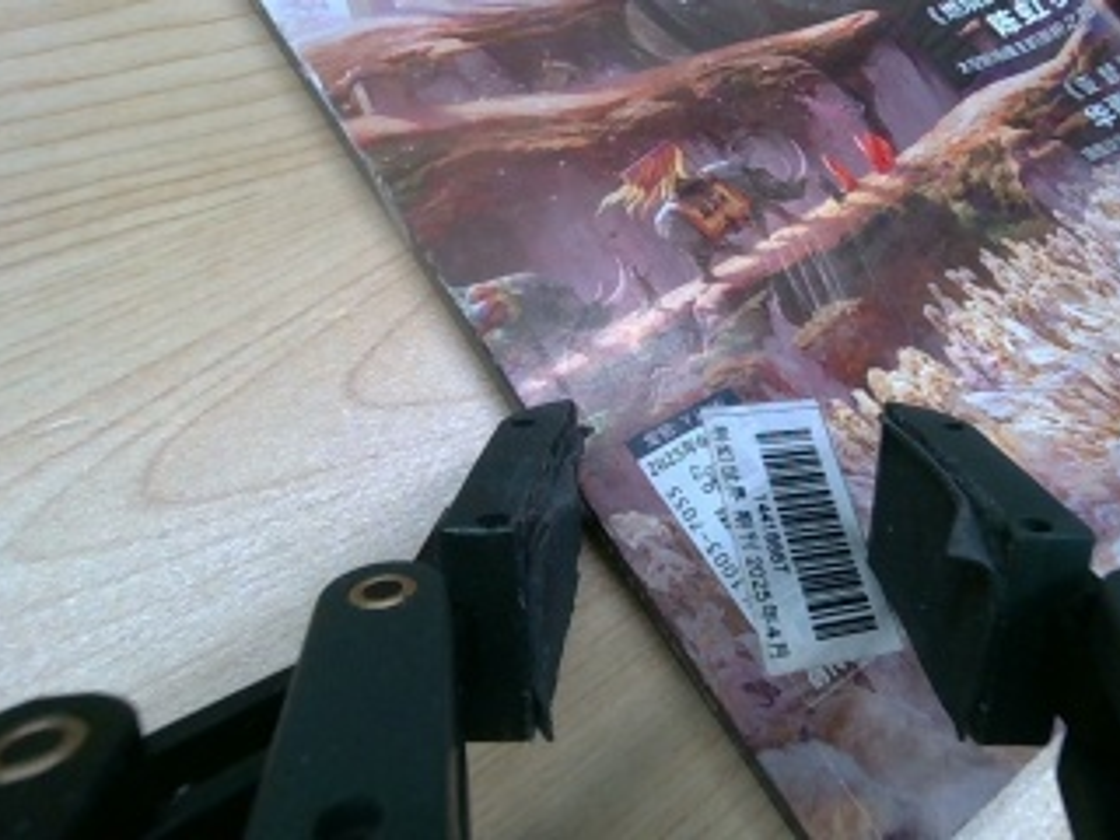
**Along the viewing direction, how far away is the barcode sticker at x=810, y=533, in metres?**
0.098

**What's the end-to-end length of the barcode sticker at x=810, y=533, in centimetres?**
3.5

